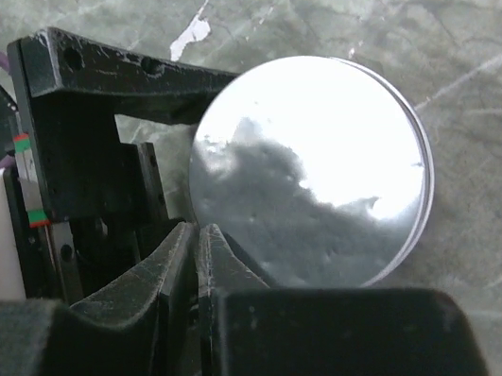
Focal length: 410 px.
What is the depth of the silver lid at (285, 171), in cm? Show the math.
Physical size ≈ 8.1 cm
Endpoints: (190, 171), (433, 171)
Size in the image = 433 − 190 = 243 px
Distance = focal length × physical size / size in the image = 410 × 8.1 / 243 = 13.7 cm
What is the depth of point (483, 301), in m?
0.166
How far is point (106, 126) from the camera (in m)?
0.162
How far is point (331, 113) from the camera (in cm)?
12.8
